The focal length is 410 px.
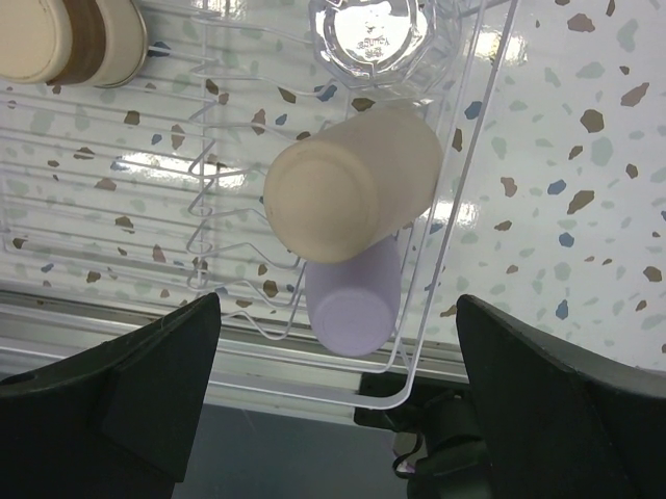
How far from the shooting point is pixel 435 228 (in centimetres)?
37.0

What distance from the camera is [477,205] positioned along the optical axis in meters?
0.359

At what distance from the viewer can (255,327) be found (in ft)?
1.368

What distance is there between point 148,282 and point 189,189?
10.8 cm

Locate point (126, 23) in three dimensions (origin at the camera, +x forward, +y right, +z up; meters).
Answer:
(0.266, -0.141, 0.153)

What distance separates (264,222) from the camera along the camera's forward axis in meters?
0.373

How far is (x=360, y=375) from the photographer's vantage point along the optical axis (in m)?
0.432

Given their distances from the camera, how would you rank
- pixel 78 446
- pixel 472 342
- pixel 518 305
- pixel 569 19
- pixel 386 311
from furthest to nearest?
pixel 518 305, pixel 569 19, pixel 386 311, pixel 472 342, pixel 78 446

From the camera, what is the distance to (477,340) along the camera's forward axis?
0.416 ft

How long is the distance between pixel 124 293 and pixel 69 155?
0.139 metres

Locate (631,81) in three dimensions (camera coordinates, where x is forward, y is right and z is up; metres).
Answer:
(0.316, 0.226, 0.136)

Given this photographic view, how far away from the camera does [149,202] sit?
0.371 metres

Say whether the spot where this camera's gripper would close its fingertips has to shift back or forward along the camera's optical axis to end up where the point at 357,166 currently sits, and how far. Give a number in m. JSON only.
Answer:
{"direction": "forward", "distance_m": 0.032}

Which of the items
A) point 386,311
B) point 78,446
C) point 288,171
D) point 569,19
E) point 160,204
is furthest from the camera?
point 160,204

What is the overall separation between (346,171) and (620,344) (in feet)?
1.253

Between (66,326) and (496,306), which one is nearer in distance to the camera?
(496,306)

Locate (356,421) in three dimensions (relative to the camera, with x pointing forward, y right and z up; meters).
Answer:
(0.443, 0.016, -0.180)

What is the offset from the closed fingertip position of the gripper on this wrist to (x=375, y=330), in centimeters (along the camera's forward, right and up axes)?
(10.8, 2.3, -2.9)

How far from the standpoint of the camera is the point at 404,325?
1.343ft

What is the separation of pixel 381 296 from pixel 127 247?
0.269 m

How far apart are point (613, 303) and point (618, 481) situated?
391 mm

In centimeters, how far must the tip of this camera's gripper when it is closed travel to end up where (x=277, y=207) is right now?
7.2

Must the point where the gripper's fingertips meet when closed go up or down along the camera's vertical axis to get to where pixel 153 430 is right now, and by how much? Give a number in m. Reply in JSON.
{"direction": "down", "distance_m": 0.024}

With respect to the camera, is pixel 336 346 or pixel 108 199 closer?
pixel 336 346

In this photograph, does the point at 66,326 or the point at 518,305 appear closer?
the point at 518,305

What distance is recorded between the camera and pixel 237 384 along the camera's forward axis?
0.442 metres

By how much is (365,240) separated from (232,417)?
355 millimetres
